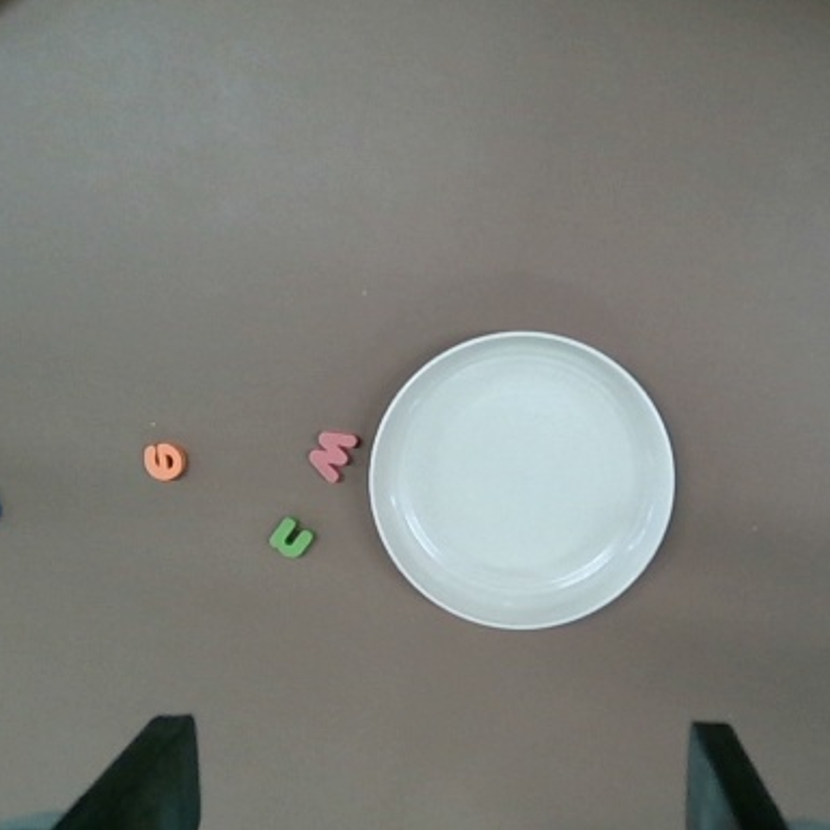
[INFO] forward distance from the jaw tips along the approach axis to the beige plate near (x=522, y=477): 39.9 centimetres
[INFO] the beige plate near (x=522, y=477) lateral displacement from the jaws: 2.6 centimetres right
